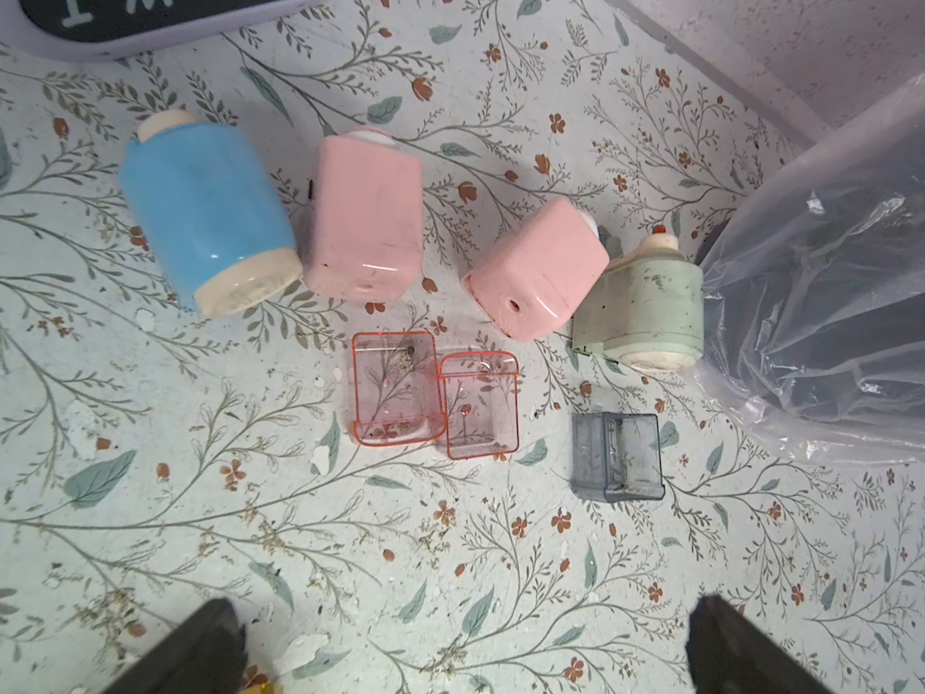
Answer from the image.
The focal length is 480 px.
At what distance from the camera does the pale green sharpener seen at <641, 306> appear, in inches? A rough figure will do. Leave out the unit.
12
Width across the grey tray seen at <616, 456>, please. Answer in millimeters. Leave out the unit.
60
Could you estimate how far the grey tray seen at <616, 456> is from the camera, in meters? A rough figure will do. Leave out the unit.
0.35
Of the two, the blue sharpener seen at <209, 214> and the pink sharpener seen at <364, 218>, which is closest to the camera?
blue sharpener
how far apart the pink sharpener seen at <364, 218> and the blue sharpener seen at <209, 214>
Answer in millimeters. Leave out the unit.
63
